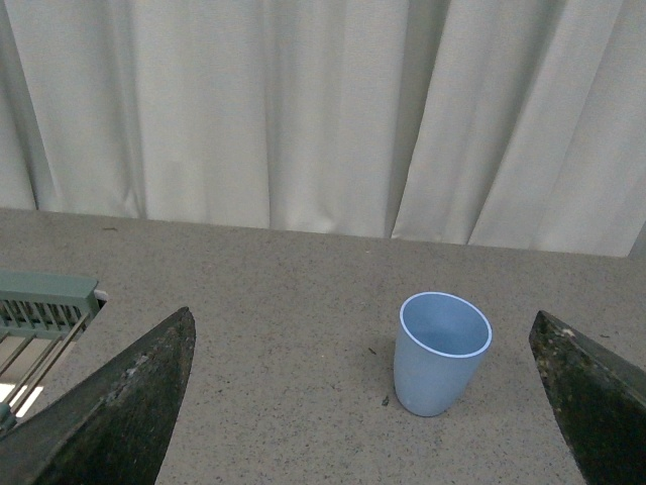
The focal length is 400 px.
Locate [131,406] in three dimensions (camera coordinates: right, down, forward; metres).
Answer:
(-0.034, 0.028, 0.071)

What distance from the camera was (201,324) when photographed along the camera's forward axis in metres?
0.474

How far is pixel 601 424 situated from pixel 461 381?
0.938 feet

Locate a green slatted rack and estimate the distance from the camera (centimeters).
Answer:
(40,314), 49.5 centimeters

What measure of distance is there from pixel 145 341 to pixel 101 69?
59.6cm

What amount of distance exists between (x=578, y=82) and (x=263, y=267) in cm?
48.0

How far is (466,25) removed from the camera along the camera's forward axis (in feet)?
1.593

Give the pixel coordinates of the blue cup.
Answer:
(441,353)

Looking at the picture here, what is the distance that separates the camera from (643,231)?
0.636 metres

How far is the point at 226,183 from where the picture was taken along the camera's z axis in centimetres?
62.1

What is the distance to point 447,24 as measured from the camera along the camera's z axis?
0.483 m

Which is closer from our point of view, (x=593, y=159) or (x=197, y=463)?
(x=197, y=463)

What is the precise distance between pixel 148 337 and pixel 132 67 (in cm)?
56.8

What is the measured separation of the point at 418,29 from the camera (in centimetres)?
51.3

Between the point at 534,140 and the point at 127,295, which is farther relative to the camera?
the point at 534,140

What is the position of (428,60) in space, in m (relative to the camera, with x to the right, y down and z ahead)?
(0.141, -0.250, 0.531)

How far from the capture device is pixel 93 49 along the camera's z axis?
1.743 ft

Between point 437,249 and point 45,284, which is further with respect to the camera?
point 437,249

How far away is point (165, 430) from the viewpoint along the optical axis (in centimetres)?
8.5
